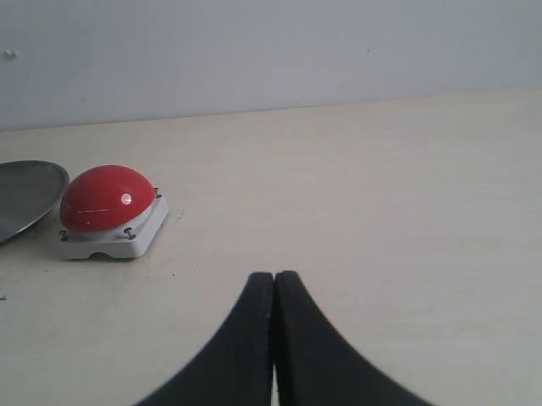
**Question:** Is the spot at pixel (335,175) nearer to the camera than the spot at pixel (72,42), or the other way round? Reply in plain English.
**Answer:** Checking the spot at pixel (72,42) against the spot at pixel (335,175), the one with less depth is the spot at pixel (335,175).

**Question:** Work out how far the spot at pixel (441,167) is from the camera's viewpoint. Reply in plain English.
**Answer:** The camera sees the spot at pixel (441,167) at a depth of 485 mm.

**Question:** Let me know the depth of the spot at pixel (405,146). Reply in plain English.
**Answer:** The spot at pixel (405,146) appears at a camera distance of 534 mm.

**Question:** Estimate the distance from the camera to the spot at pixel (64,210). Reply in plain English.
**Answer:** From where the picture was taken, the spot at pixel (64,210) is about 401 mm away.

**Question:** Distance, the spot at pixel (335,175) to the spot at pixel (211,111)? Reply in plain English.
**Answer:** The distance separating the spot at pixel (335,175) and the spot at pixel (211,111) is roughly 276 mm.

